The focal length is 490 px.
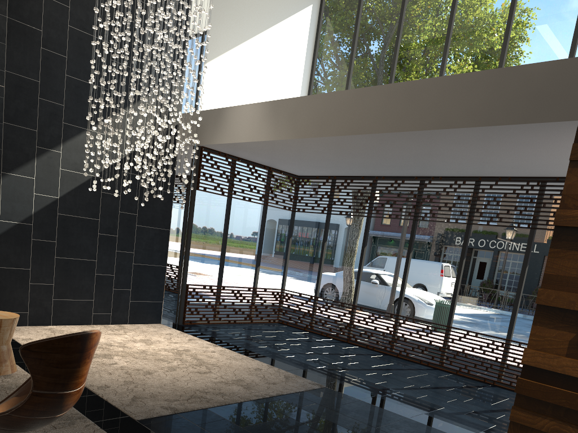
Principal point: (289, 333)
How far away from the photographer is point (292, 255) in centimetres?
929

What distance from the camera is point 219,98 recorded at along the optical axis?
7588 millimetres

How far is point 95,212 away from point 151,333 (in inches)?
71.0

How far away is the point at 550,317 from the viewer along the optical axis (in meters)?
1.46

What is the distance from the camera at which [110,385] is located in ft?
14.5

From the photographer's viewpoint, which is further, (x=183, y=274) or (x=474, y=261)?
(x=183, y=274)

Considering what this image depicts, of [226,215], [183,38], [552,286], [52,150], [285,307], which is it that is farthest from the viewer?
[285,307]

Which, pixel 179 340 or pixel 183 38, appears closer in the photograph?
pixel 183 38

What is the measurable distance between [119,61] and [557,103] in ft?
17.4

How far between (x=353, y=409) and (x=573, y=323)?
346cm

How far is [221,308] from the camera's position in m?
8.39

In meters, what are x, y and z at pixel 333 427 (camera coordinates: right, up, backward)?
(0.39, -0.82, -4.21)

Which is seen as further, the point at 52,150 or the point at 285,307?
the point at 285,307

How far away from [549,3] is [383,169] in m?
2.78

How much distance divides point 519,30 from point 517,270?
3154 mm

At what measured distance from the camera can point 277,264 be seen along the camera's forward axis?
9.29 metres

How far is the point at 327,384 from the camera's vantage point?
555 cm

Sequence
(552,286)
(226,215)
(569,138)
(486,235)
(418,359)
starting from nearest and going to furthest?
(552,286), (569,138), (486,235), (418,359), (226,215)

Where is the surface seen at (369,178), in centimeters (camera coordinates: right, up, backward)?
(134, 256, -803)

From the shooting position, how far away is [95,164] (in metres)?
5.53

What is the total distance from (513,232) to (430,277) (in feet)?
4.31

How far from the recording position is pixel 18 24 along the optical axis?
5.50 metres

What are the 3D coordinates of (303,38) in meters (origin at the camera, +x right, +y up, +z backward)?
(0.26, 5.18, -8.53)
